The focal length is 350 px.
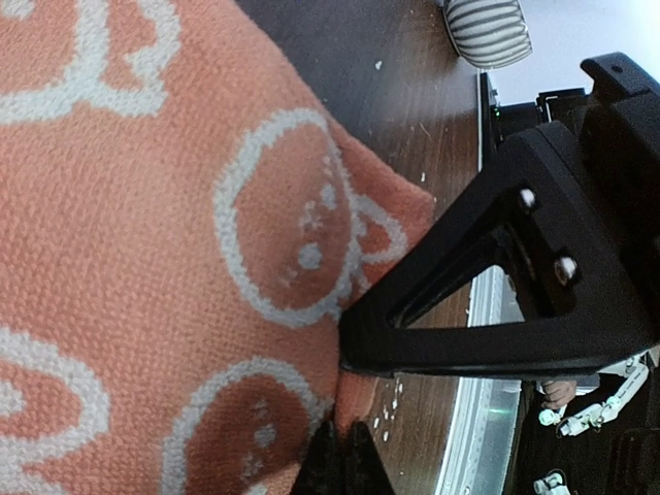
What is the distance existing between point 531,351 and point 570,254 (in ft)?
0.08

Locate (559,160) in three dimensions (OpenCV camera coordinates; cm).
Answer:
(6.0, -2.6, 7.8)

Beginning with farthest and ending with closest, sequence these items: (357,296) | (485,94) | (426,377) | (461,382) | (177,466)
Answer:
(485,94)
(461,382)
(426,377)
(357,296)
(177,466)

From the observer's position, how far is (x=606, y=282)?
62mm

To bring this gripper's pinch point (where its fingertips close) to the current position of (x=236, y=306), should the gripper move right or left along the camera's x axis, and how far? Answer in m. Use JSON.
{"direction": "left", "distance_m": 0.020}

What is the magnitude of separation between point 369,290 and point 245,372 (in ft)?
0.15

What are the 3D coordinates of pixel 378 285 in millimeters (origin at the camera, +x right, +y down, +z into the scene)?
(11, 8, 97)

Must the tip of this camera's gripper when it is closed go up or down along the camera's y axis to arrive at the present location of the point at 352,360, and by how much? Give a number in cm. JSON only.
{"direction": "up", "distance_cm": 2.5}

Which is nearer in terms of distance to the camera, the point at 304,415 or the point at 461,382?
the point at 304,415

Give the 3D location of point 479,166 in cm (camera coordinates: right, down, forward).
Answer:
(14.1, -9.2, 32.1)

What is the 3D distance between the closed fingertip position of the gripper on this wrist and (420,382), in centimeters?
8.6

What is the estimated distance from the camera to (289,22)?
0.09 metres

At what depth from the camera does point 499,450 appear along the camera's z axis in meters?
0.44

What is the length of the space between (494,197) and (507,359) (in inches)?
1.67

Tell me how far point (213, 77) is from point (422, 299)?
0.260 feet

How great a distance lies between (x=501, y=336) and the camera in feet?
0.24

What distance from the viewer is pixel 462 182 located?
0.26 m

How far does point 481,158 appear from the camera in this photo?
334 mm

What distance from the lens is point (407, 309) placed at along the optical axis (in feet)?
0.32

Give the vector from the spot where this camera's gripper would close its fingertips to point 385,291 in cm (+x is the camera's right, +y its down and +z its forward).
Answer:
(1.2, -4.4, 0.2)

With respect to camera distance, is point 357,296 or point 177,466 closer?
point 177,466

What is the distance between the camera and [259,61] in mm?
63

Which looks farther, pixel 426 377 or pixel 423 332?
pixel 426 377

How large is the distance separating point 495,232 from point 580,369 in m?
0.05

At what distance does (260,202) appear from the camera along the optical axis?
0.07 meters

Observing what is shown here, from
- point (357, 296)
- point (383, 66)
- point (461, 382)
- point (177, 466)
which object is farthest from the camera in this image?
point (461, 382)

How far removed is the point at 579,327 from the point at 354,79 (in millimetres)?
117
